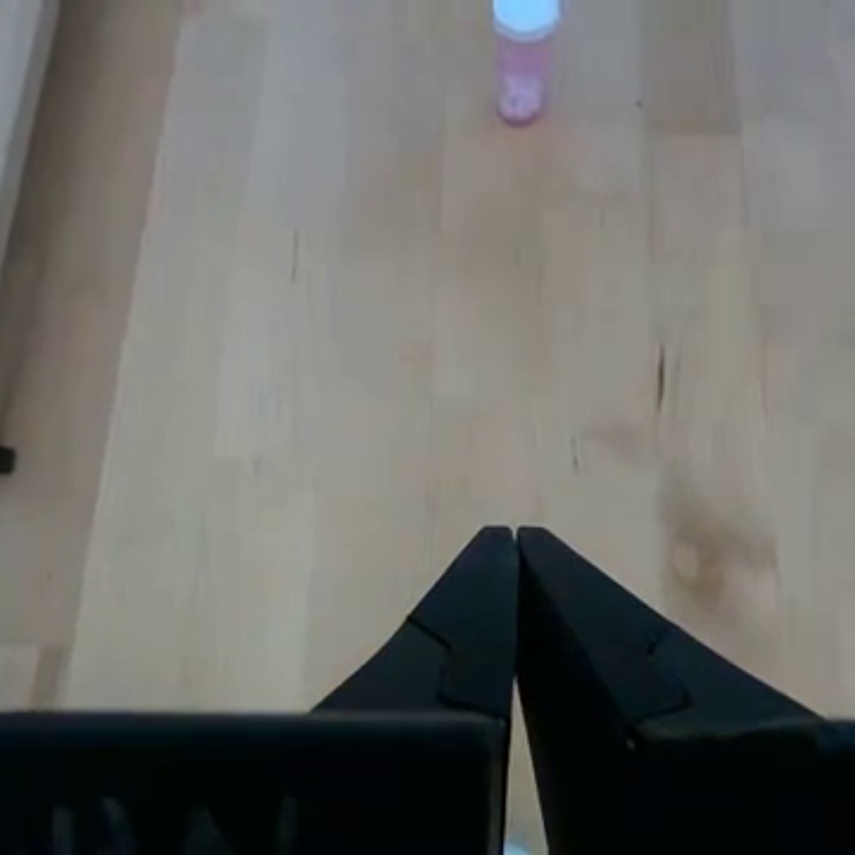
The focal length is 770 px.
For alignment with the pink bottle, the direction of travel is right.
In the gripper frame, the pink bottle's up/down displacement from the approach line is 82 millimeters up.
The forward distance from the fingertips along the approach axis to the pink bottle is 293 millimeters.
